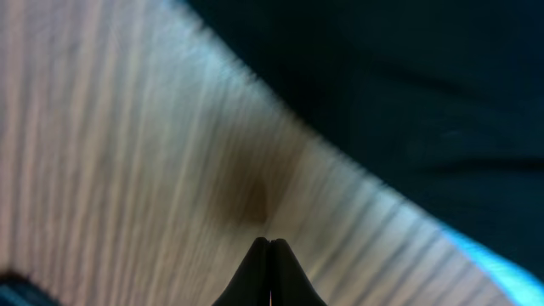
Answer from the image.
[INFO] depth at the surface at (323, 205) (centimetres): 10.5
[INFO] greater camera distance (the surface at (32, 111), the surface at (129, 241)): surface at (129, 241)
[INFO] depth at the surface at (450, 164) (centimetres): 9.4
